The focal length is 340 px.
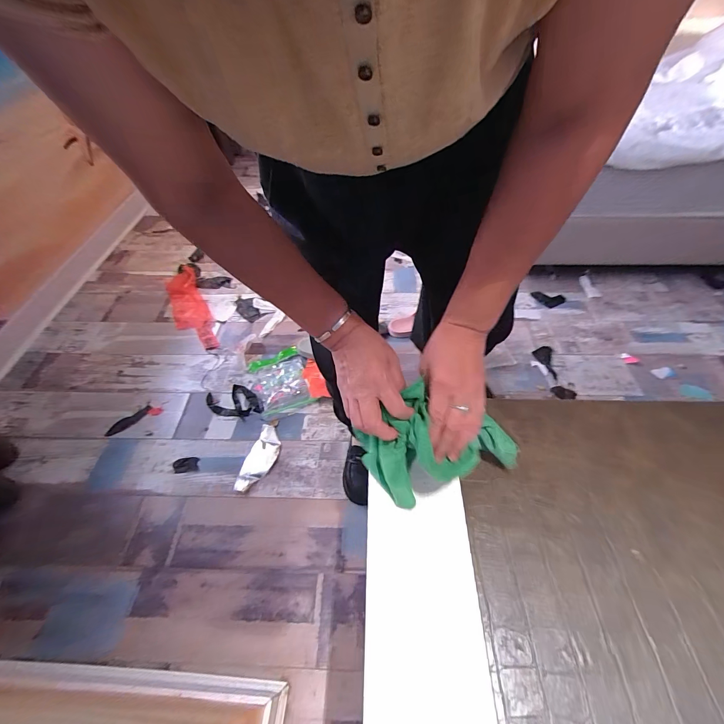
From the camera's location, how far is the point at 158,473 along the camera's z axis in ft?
3.060

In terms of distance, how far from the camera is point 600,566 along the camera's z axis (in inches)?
14.72

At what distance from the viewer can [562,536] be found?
393 millimetres

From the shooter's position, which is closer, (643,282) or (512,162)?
(512,162)

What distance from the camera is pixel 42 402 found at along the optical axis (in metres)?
1.082

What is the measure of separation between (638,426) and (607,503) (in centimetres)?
13.6

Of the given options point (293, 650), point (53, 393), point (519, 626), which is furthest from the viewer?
point (53, 393)

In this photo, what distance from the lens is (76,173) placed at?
55.31 inches

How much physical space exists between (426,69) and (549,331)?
1249mm

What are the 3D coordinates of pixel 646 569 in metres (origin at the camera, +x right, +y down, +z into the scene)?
(0.307, 0.223, 0.369)

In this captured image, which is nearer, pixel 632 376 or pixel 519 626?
pixel 519 626

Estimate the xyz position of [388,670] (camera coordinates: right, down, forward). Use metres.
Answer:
(0.026, 0.298, 0.330)

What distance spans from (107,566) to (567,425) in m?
1.015

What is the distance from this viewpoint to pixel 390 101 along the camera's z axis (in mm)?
205

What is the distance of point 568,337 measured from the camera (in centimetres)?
123.6

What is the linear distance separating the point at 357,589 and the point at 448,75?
0.861 metres

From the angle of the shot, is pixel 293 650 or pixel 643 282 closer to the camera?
pixel 293 650

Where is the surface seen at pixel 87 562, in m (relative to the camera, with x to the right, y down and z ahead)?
(-0.643, 0.469, 0.801)

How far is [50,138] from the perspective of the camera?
1324mm

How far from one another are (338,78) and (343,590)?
34.96 inches

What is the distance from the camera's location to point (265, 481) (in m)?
0.931

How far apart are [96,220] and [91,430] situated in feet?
3.230

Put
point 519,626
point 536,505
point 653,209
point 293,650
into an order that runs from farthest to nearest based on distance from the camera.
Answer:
point 653,209 > point 293,650 > point 536,505 > point 519,626
